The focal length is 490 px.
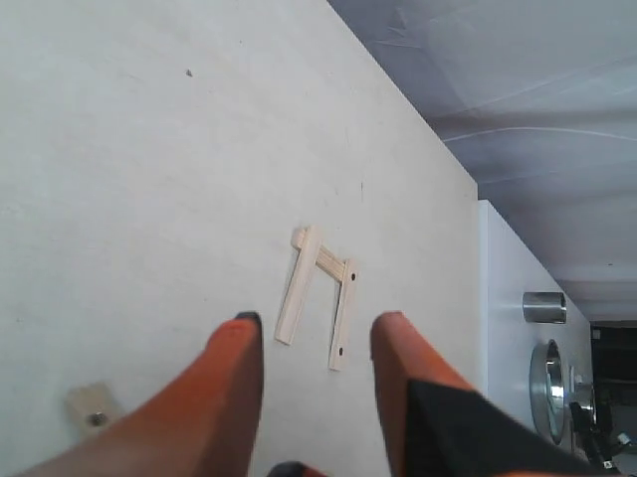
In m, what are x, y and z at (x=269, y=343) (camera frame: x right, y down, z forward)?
(-0.040, 0.106, 0.406)

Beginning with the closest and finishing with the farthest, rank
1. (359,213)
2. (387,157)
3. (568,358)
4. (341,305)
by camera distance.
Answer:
(341,305)
(359,213)
(387,157)
(568,358)

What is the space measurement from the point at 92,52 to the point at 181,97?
0.070m

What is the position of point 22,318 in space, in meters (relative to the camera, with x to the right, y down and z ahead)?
(-0.150, 0.052, 0.251)

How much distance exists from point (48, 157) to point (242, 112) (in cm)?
17.3

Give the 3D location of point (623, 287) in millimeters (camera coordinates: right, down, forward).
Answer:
(1048, 247, 1693)

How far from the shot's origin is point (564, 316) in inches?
44.33

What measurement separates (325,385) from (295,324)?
0.080 meters

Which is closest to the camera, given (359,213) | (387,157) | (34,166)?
(34,166)

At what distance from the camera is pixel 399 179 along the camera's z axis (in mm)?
677

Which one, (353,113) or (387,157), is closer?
(353,113)

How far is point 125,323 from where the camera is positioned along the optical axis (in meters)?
0.299

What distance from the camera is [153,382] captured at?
311mm

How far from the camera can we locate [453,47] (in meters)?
0.761

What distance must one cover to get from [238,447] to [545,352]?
1.268 meters

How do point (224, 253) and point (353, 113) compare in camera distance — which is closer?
point (224, 253)

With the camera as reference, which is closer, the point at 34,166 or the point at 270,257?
the point at 34,166

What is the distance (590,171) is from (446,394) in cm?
112.2

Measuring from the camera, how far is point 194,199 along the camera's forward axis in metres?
0.357

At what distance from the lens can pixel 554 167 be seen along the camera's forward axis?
1.049 m

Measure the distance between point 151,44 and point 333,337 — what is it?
0.308 m

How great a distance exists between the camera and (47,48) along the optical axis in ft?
0.917

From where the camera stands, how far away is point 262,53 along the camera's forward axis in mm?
447
